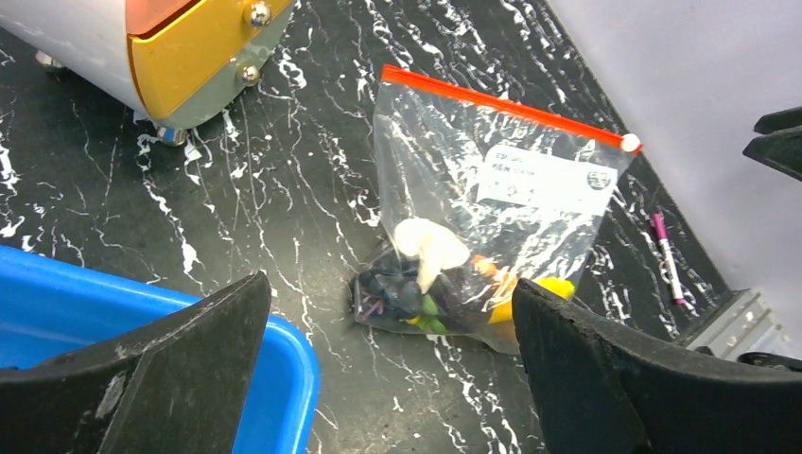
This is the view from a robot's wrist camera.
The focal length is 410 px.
How far does the arm still need to advance before the fingertips are even with the thin red-orange zipper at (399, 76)?
a. 0.36 metres b. 0.25 metres c. 0.12 metres d. 0.17 metres
Answer: b
